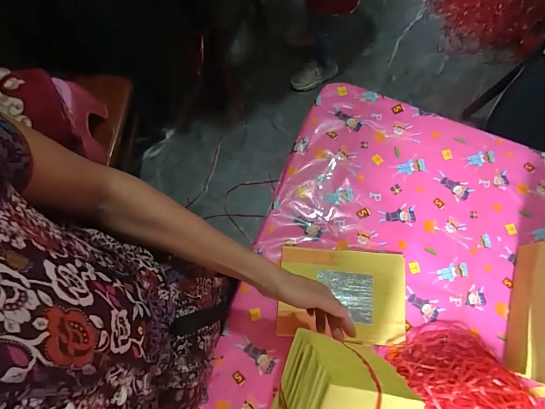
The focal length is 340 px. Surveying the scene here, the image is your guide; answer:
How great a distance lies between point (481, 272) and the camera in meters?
0.631

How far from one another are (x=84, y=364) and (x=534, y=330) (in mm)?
642

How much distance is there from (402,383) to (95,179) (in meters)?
0.411

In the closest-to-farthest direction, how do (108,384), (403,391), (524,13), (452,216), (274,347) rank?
(108,384)
(403,391)
(274,347)
(452,216)
(524,13)

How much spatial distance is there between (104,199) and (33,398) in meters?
0.214

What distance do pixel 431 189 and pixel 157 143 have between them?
119.3 cm

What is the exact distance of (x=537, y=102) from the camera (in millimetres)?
994

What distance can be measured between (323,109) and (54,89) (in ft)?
2.374

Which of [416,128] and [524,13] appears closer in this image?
[416,128]

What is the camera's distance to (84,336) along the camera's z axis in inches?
8.59

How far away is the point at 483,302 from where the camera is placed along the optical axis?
61.7 cm

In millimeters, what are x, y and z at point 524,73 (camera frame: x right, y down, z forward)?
(849, -441, 1114)

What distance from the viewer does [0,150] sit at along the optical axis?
24.2 centimetres

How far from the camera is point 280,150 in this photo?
1.648 metres

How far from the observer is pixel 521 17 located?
149.8 centimetres

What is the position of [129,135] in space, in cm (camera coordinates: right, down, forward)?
(-54.6, -26.5, 130.7)

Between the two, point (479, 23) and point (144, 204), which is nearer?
point (144, 204)

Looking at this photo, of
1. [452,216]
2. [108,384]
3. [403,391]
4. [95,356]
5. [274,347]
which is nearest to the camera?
[95,356]

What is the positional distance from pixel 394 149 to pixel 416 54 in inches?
46.22

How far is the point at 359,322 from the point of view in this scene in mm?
602

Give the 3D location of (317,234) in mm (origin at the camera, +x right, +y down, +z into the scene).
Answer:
(88, 59, 656)

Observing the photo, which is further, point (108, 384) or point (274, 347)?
point (274, 347)

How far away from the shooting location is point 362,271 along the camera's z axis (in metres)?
0.622
